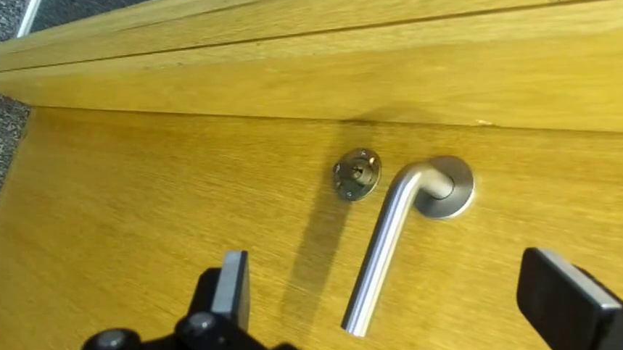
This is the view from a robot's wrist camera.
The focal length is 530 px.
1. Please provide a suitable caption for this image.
A robotic gripper faces a door fitted with a lever handle.
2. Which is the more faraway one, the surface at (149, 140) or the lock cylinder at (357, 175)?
the surface at (149, 140)
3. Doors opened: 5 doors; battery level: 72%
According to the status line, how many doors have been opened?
The status line states that 5 doors have been opened.
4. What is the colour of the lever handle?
The lever handle is silver.
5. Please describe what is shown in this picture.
The picture shows a wooden door seen at an angle, with a metal lever handle and a round metal fitting beside it, while parts of a dark gripper appear at the lower edge and right side.
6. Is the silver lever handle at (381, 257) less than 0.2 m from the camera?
no
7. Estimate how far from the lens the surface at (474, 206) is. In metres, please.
0.364 m
